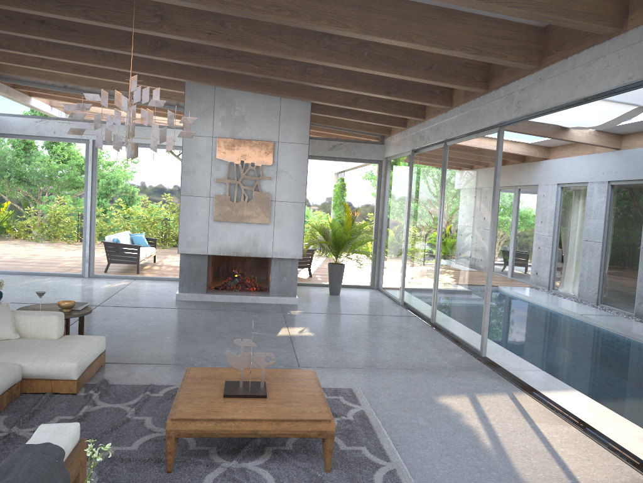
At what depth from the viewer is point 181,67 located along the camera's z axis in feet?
27.2

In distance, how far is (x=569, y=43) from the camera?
191 inches

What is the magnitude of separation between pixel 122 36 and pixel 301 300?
5043 mm

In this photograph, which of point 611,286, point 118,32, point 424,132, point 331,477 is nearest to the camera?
point 331,477

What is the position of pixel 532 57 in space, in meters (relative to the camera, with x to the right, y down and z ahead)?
(2.01, -1.75, 5.31)

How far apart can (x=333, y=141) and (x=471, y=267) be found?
5140 millimetres

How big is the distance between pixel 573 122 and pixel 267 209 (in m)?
5.38

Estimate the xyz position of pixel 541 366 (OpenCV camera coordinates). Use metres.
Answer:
(2.63, 1.49, 6.65)

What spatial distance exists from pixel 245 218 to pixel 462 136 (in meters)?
3.69

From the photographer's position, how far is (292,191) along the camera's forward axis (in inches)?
364

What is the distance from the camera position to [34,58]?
901 cm

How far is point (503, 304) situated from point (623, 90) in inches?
284

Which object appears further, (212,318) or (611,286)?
(611,286)

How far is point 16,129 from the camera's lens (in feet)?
34.7

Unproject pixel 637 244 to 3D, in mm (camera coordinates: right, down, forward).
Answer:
(5769, 52, 10182)

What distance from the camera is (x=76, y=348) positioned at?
16.2ft

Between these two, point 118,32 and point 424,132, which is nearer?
point 118,32

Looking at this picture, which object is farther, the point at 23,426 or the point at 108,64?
the point at 108,64

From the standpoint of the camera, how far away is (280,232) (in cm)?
926

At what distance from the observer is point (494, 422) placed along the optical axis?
4.61 m

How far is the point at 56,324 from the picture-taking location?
5.29 metres

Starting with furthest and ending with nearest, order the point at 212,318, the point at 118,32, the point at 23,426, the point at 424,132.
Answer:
the point at 424,132 > the point at 212,318 > the point at 118,32 > the point at 23,426

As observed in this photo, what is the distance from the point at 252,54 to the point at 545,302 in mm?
7620
